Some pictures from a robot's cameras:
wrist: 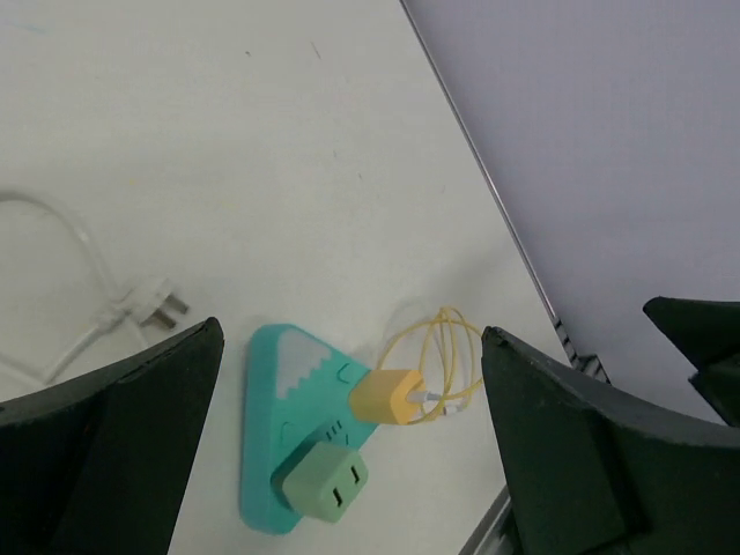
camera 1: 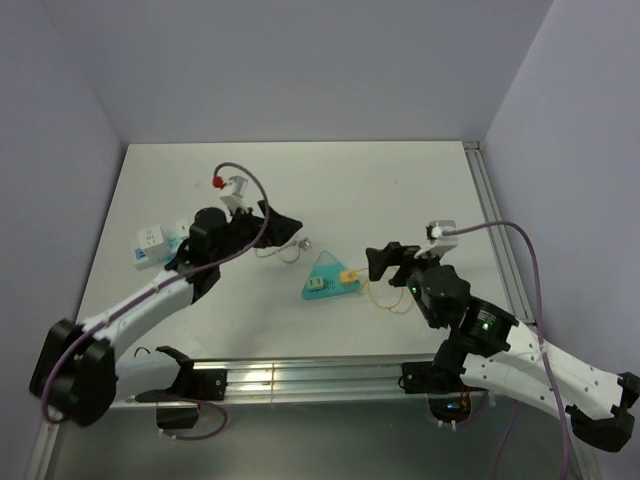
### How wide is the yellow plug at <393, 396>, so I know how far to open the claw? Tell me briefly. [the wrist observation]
Probably around 0.045m.

